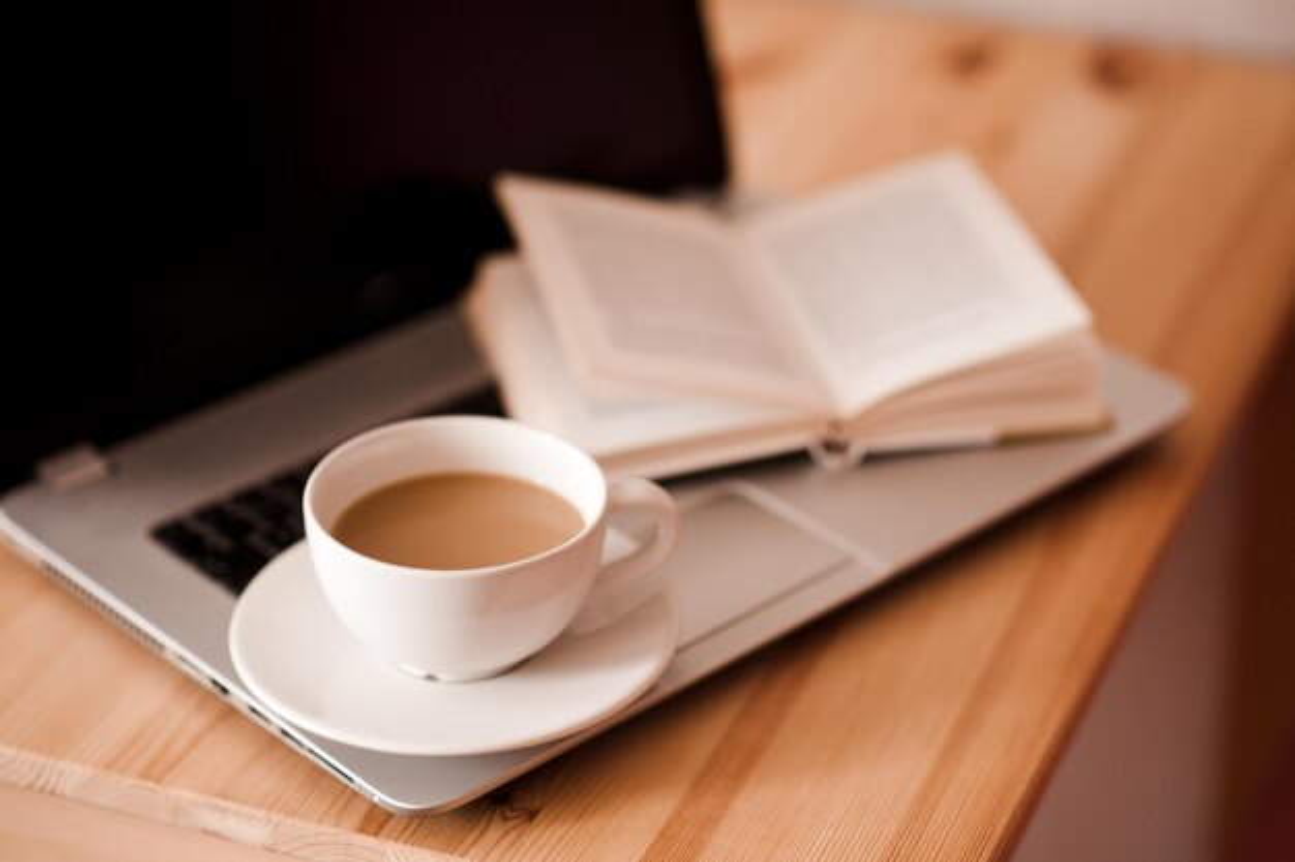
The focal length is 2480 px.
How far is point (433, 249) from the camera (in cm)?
104.4
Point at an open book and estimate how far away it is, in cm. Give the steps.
Location: (782, 323)
Opposite edges: (466, 311), (1093, 335)
Size in the image = √((1093 - 466)² + (335 - 311)²) = 627 px
Real size ≈ 23.8 cm
Distance = focal length · real size / size in the image = 2480 · 23.8 / 627 = 94.1 cm
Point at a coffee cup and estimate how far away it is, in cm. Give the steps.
Location: (474, 544)
Opposite edges: (309, 536), (669, 548)
Size in the image = √((669 - 309)² + (548 - 536)²) = 360 px
Real size ≈ 11.3 cm
Distance = focal length · real size / size in the image = 2480 · 11.3 / 360 = 77.8 cm
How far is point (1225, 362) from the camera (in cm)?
101.9
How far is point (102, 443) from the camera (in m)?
0.92
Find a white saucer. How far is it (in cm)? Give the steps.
Location: (416, 707)
Opposite edges: (234, 658), (644, 691)
Size in the image = √((644 - 234)² + (691 - 658)²) = 411 px
Real size ≈ 12.8 cm
Distance = focal length · real size / size in the image = 2480 · 12.8 / 411 = 77.2 cm
